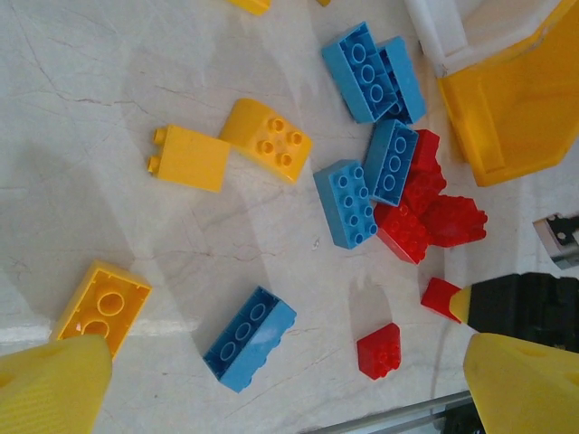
Q1. If I'm looking into the lens and want the yellow brick at 101,303 moved next to the small red brick at 378,350, do I move it to my left or right?
A1. left

Q2. A puck slides from the small red brick at 378,350 horizontally toward the left border of the image. Will it go over the image's central vertical line?
A2. yes

Q3. Pulled directly away from the camera, would the yellow brick at 101,303 lead the way ahead of the small red brick at 378,350?
A3. no

Q4. Towing the yellow brick at 101,303 and the small red brick at 378,350 away from the lens together, is the small red brick at 378,350 the trailing one?
A4. no

Q5. Which way does the blue brick at 249,339 slide in the picture if it's pulled toward the yellow brick at 101,303, right or left?
A5. left

